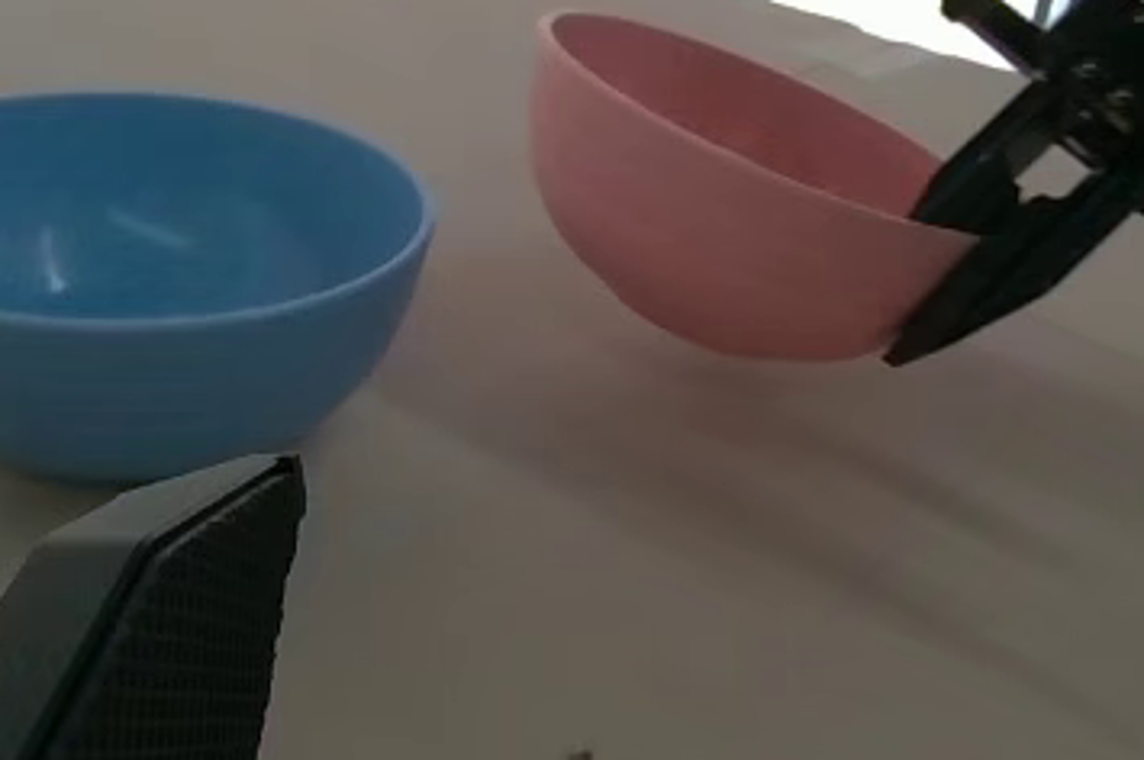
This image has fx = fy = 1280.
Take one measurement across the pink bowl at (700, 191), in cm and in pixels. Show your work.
True size ≈ 11.7 cm
Opposite edges: (530, 112), (936, 300)
Apparent size = sqrt((936 - 530)^2 + (300 - 112)^2) = 447 px
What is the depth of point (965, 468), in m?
0.33
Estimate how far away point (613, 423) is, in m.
0.33
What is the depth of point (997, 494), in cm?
32.2
